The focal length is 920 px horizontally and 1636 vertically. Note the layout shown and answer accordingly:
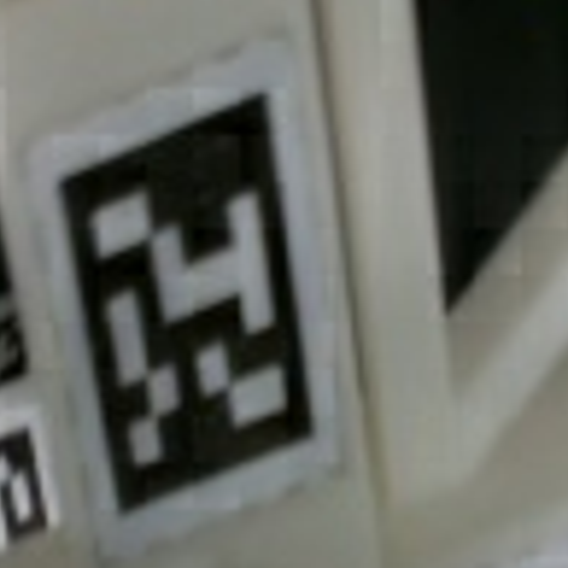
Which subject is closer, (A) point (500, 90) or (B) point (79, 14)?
(B) point (79, 14)

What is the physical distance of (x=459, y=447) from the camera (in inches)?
3.97

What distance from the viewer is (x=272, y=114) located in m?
0.086

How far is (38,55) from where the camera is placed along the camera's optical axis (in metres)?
0.084

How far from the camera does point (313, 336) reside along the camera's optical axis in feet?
0.295

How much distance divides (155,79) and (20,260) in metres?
0.016

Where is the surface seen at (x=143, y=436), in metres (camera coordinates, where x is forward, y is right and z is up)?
(0.090, -0.014, -0.008)

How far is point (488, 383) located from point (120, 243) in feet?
0.134

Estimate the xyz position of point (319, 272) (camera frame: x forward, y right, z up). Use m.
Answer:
(0.089, 0.003, 0.001)

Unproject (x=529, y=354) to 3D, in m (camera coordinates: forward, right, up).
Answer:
(0.101, 0.026, -0.004)

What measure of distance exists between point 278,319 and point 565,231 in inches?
1.34

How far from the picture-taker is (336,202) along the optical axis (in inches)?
3.70

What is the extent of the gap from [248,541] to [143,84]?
2.8cm

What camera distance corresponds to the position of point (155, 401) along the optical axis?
0.089 m

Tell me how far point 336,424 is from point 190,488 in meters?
0.015

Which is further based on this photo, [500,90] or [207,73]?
[500,90]

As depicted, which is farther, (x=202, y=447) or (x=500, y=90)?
(x=500, y=90)

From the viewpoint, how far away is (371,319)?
0.316ft

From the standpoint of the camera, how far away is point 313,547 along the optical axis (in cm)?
9.4

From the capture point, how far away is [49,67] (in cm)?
8.4

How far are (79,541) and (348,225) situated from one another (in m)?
0.033
